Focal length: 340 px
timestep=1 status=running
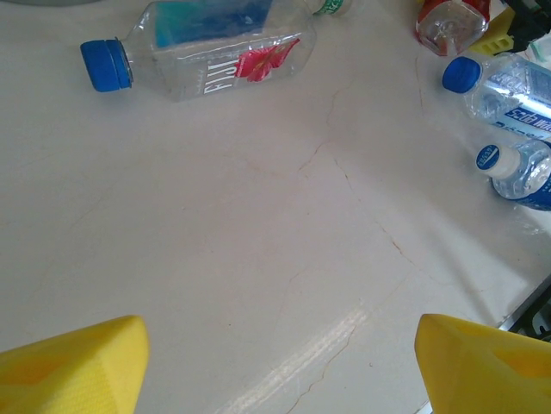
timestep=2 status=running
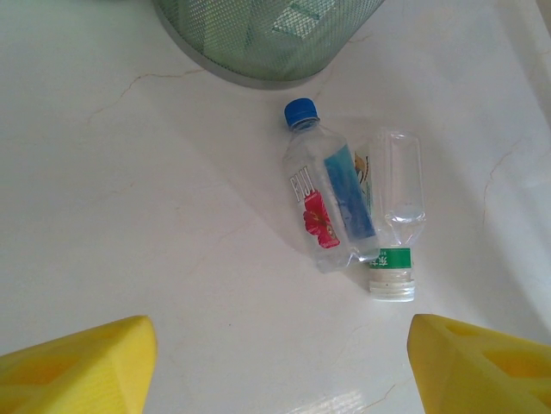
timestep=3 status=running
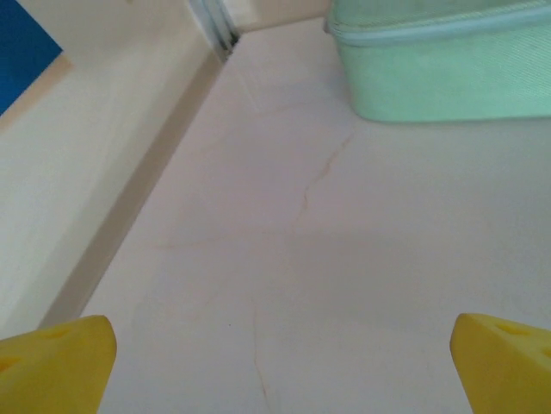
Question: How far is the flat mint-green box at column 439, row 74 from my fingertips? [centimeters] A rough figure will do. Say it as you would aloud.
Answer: Twenty-two centimetres

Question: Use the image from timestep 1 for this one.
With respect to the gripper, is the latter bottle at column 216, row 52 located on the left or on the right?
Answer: Left

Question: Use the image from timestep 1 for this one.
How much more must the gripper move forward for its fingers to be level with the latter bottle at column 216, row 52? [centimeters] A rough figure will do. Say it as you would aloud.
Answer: Seventeen centimetres

